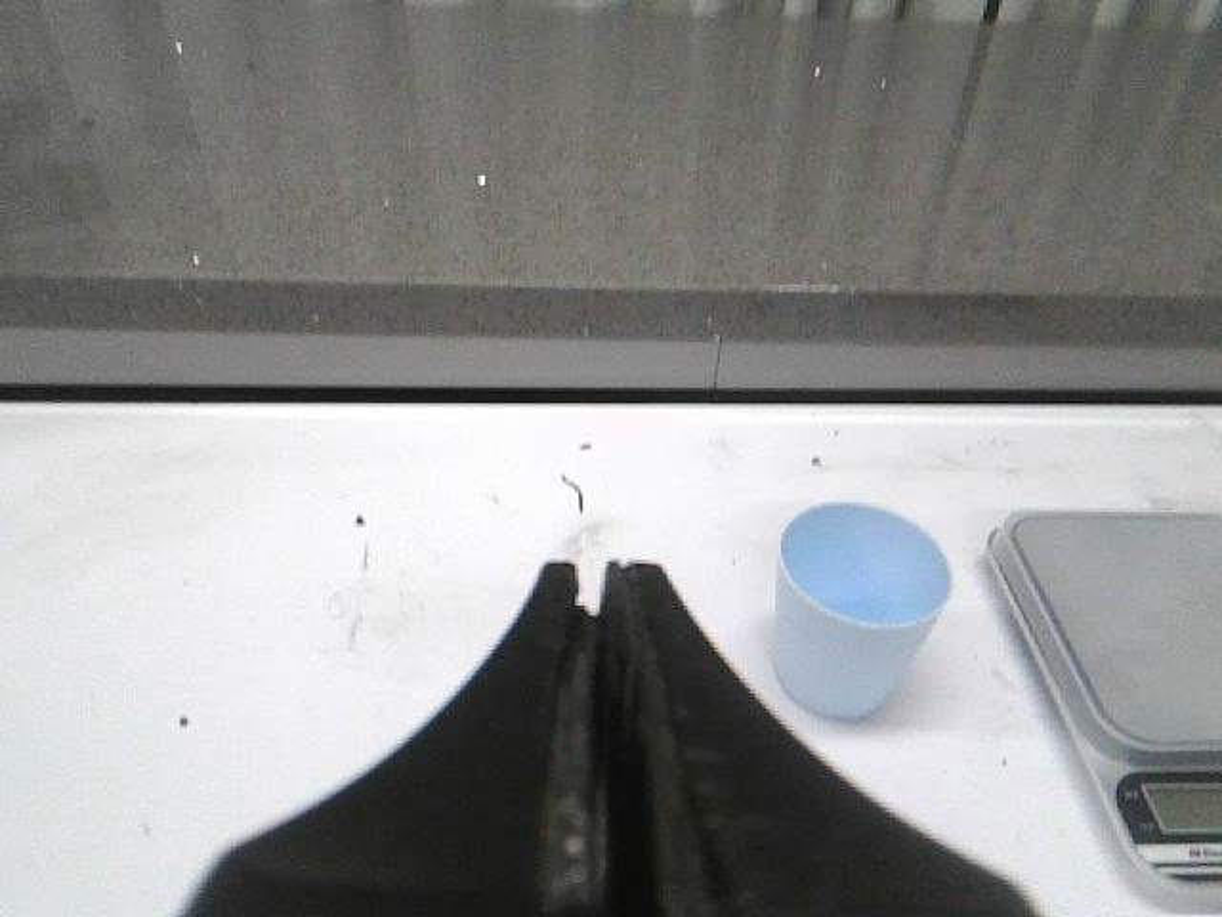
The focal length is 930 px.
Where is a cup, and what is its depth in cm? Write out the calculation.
Location: (863, 577)
Edge pixels: (798, 700), (891, 514)
Apparent size = √((891 − 798)² + (700 − 514)²) = 208 px
Physical size ≈ 9.8 cm
Distance from the camera = focal length × physical size ÷ apparent size = 930 × 9.8 ÷ 208 = 43.8 cm
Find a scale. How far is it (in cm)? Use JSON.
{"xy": [1114, 591], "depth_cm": 46.5}
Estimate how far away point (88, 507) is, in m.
0.538
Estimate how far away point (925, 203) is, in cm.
68.4
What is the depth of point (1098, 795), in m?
0.419
